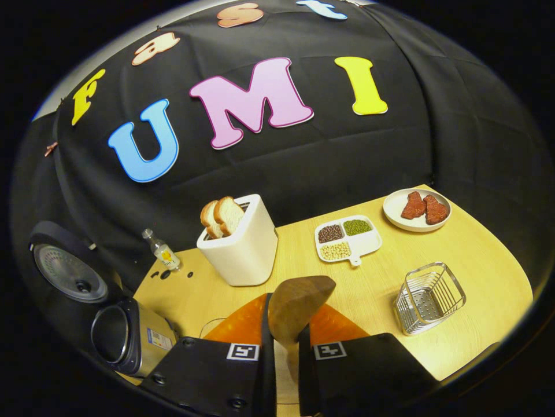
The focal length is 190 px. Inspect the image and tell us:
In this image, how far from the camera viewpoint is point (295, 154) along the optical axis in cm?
58.8

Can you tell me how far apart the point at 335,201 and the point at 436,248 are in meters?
0.435

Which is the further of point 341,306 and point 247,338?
point 341,306

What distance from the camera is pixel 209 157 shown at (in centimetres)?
55.9

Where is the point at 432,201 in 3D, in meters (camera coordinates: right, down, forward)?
(0.443, -0.026, 0.390)

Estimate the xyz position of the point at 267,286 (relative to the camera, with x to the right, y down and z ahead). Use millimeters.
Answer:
(-23, 204, 389)

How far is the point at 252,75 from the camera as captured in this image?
44.3 cm

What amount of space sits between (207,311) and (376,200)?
0.617 metres

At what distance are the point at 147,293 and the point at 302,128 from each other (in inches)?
33.28

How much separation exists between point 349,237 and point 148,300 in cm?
67.1

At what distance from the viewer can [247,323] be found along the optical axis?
8.2 centimetres

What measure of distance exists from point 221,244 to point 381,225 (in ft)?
1.308

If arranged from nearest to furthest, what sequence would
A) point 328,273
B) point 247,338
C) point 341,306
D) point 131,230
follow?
point 247,338 → point 341,306 → point 328,273 → point 131,230

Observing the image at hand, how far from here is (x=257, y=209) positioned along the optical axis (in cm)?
43.7

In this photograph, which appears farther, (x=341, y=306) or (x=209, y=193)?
(x=209, y=193)

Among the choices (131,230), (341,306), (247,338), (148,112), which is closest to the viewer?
(247,338)

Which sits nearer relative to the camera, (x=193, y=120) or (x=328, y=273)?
(x=328, y=273)

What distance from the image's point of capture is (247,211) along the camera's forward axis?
1.376 ft

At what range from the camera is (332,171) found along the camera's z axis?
62.7 cm

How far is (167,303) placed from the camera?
16.11 inches

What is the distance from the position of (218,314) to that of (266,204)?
1.443 feet

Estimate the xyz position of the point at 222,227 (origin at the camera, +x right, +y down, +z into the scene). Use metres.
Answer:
(-0.111, 0.044, 0.358)

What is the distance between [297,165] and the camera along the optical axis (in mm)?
606
